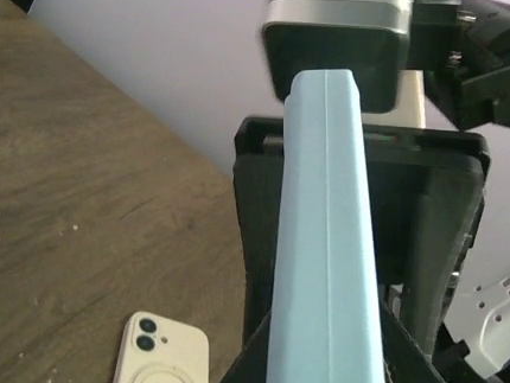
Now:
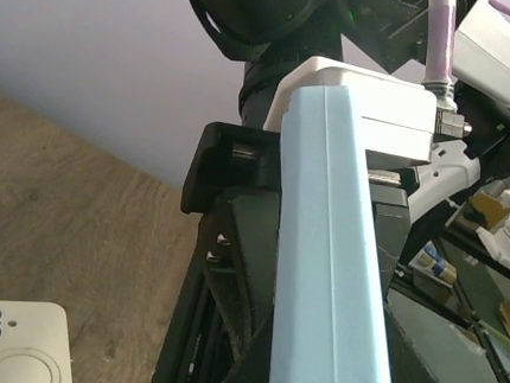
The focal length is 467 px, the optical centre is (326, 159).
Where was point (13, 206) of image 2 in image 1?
[174, 231]
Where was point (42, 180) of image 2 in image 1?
[198, 213]
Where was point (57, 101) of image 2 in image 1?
[217, 146]
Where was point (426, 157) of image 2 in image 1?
moved
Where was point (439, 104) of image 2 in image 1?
moved
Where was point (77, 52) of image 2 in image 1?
[243, 104]
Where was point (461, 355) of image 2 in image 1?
out of view
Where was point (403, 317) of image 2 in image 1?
out of view
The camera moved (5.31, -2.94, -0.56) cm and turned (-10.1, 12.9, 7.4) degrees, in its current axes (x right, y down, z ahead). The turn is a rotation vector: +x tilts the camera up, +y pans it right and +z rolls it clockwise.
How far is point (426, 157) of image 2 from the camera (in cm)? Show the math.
Match in image 1: it moved, so can't triangulate
Depth ≈ 14.7 cm
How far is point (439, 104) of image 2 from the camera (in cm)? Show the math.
Match in image 1: it moved, so can't triangulate
Depth ≈ 15.3 cm
